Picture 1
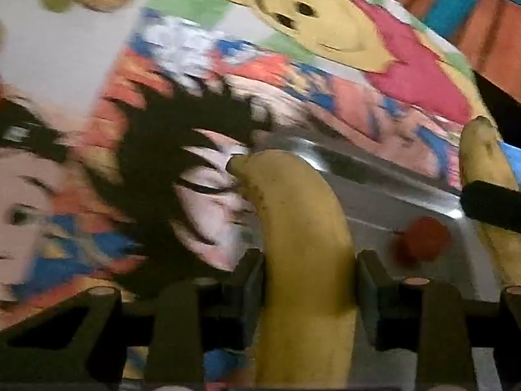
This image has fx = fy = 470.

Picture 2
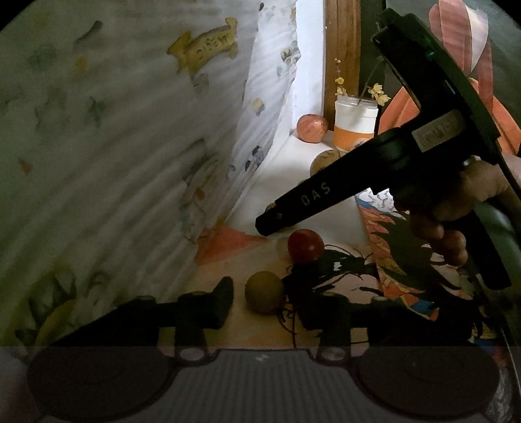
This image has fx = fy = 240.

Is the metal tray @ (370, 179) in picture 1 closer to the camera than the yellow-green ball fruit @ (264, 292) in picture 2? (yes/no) No
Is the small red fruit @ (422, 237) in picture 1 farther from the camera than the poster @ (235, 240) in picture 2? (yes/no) Yes
